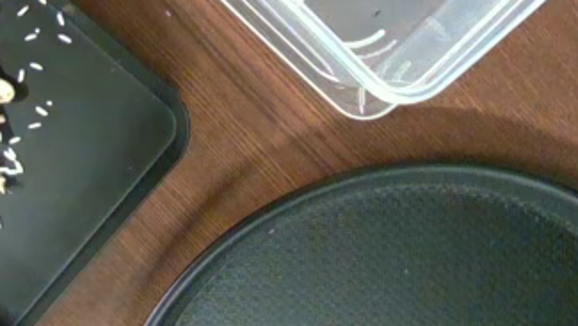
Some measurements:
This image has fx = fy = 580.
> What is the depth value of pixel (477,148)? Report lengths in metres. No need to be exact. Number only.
0.33
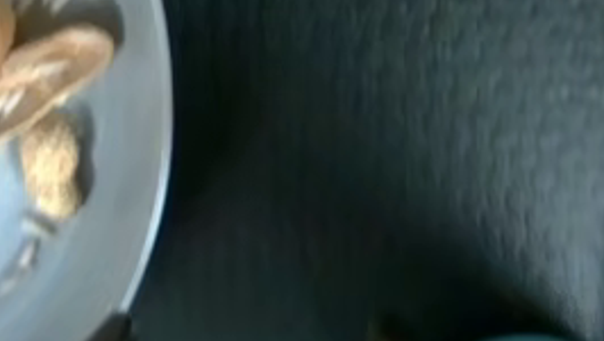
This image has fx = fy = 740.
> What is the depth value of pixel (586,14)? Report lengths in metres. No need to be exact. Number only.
0.14
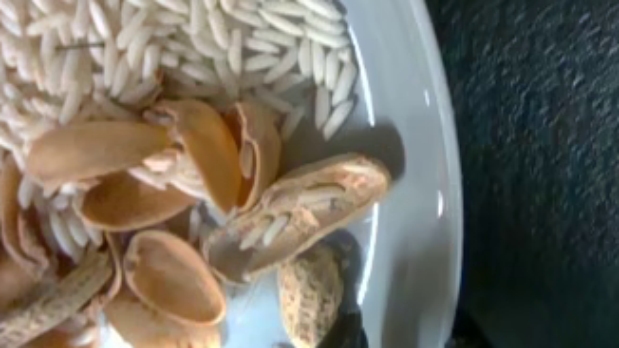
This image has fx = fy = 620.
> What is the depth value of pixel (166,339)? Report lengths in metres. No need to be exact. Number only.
0.11
